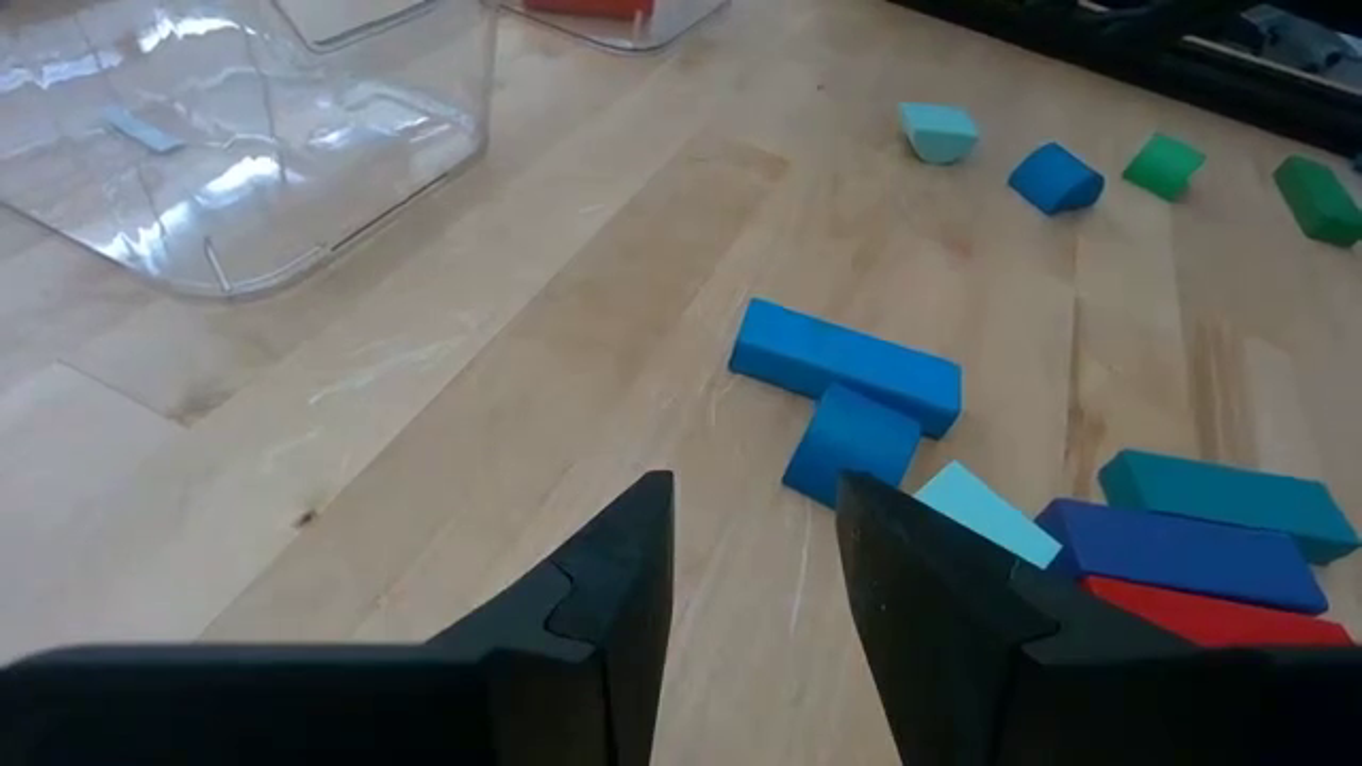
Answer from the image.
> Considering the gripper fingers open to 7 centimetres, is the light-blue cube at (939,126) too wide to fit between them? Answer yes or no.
no
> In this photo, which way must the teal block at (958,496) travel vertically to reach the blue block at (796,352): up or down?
up
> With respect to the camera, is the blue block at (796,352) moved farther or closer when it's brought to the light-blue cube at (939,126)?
farther
